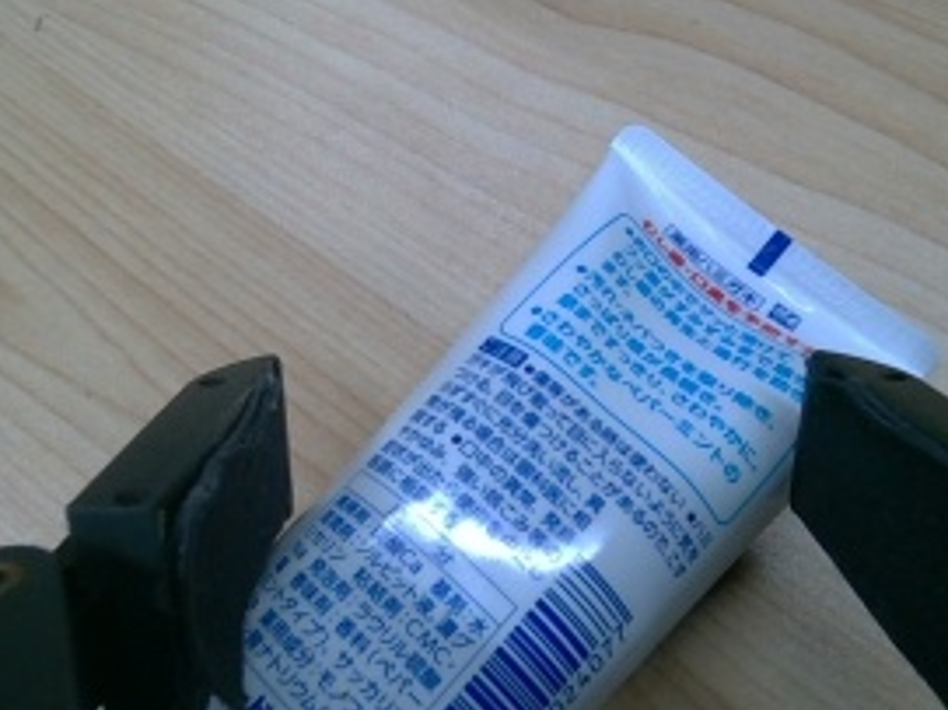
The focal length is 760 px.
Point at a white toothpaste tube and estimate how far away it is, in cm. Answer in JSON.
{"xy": [561, 487], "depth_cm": 9.2}
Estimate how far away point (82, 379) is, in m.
0.130
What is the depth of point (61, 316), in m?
0.134
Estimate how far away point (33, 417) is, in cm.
12.8
